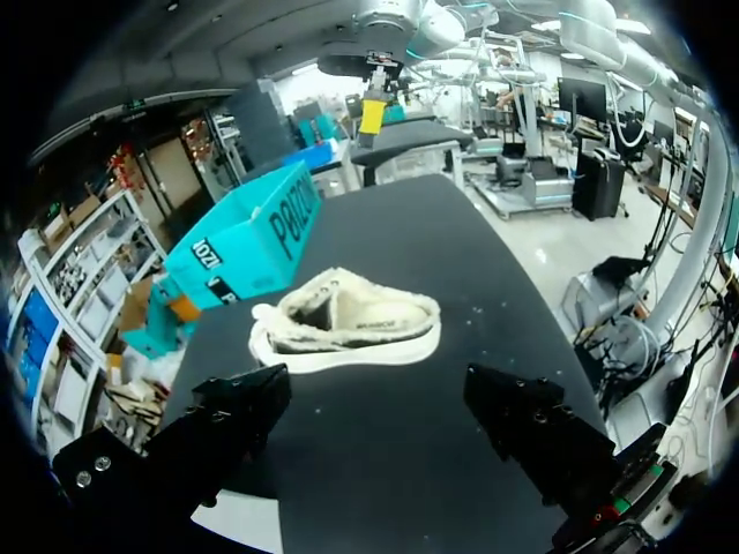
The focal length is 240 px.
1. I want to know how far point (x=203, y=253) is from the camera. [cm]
37.4 cm
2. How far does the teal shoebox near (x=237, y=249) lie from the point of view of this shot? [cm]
37.8 cm
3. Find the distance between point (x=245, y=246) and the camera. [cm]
37.6 cm
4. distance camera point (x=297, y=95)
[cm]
344.4 cm
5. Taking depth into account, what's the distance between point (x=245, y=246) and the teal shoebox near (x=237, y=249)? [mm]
20 mm
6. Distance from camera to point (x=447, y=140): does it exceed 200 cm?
No
